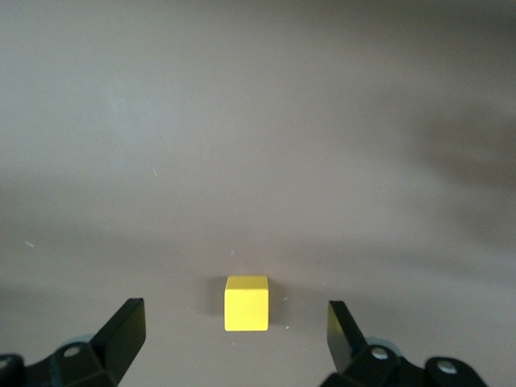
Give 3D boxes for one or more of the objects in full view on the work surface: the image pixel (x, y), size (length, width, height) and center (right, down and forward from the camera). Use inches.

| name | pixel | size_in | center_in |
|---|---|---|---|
| yellow cube | [246, 297] | [2.0, 1.9, 1.9] | [-0.5, 5.0, 14.6] |

